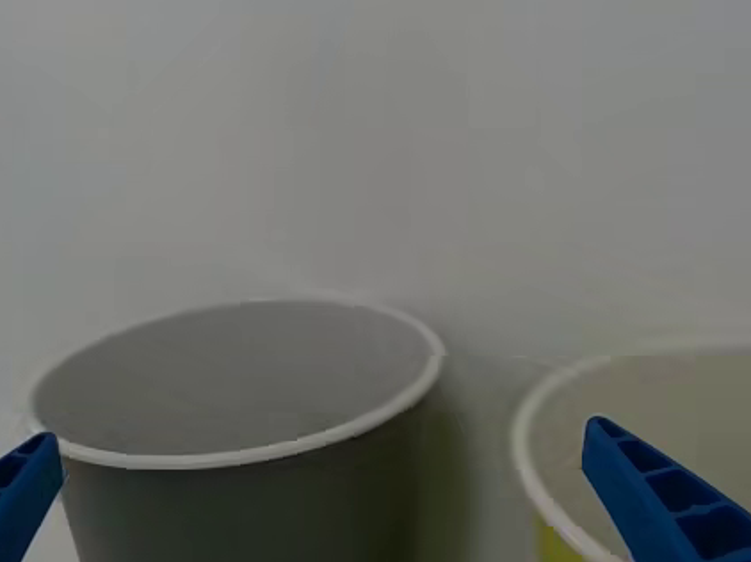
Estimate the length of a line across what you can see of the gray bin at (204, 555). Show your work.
True size ≈ 15.8 cm
Edge pixels: (79, 555), (417, 555)
Size in pixels = 417 − 79 = 338 px
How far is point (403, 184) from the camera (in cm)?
39.2
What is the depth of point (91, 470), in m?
0.28
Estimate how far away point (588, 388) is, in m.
0.30
